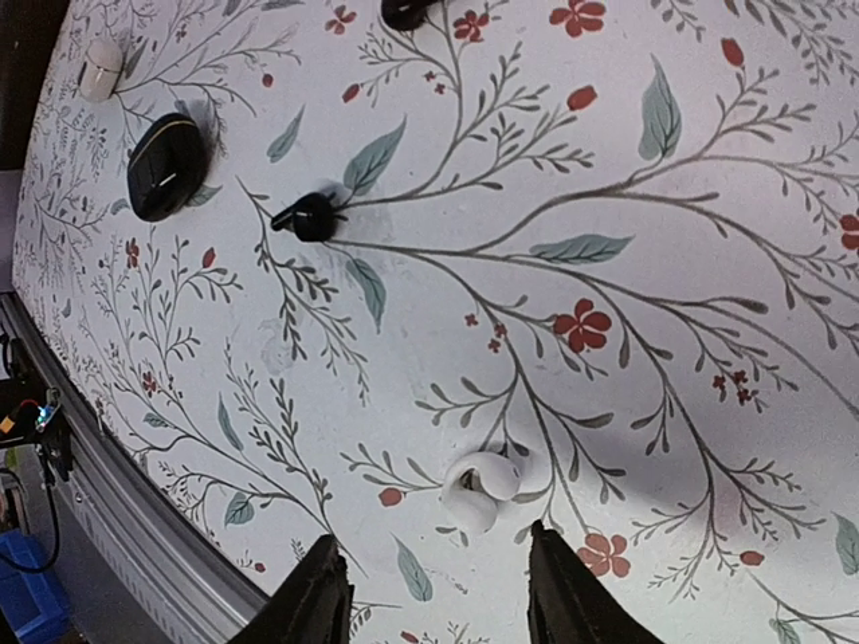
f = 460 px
| end effector to the tiny white earbud seen at (481,479) axial (centimetres) | 3.9 |
| lateral correction for the tiny white earbud seen at (481,479) | right |
